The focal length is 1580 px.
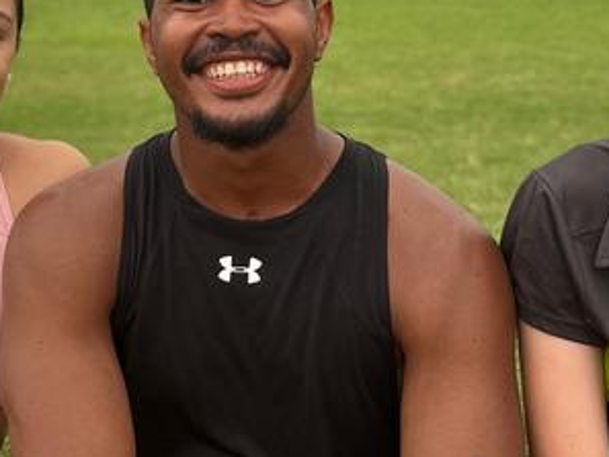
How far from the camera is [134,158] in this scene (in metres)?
3.23

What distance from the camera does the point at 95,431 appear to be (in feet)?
9.98

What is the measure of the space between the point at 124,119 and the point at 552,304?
9.34m

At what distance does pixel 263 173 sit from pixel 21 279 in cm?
52

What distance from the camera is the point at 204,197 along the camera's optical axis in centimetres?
317

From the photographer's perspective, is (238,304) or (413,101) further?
(413,101)

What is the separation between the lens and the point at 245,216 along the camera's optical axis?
3148 mm

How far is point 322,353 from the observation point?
3089mm

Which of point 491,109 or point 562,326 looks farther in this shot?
point 491,109

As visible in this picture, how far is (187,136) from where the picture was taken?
3.14 metres

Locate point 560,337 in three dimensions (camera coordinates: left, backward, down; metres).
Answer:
(-0.50, -3.10, 0.21)

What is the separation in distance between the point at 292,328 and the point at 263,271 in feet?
0.42

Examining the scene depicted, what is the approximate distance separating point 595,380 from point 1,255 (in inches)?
52.5

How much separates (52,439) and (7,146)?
96 centimetres

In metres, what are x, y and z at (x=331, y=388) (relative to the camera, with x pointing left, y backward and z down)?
(-0.05, -3.11, 0.31)

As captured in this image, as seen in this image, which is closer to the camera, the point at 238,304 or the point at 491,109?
the point at 238,304

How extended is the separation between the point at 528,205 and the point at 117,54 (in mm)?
13227

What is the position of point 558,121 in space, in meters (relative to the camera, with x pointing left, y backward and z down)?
(-1.88, -11.76, -0.79)

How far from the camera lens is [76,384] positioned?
3.05 metres

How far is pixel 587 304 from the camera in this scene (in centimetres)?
306

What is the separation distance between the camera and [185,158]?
3.17 m
